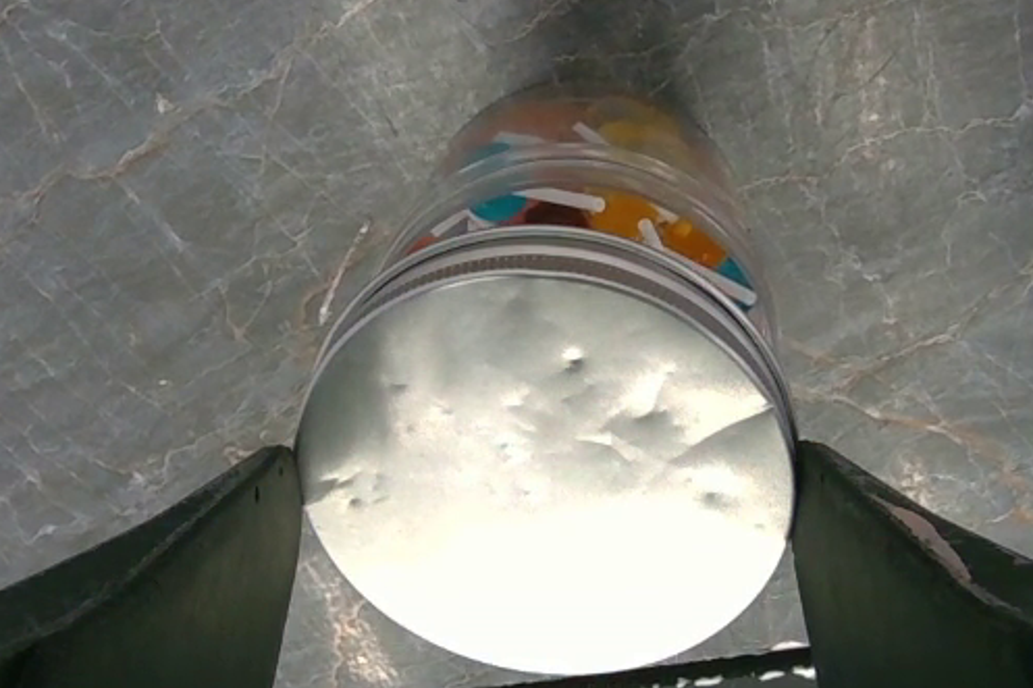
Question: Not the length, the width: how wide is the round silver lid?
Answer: 7.9 cm

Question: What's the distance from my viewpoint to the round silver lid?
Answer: 13.9 cm

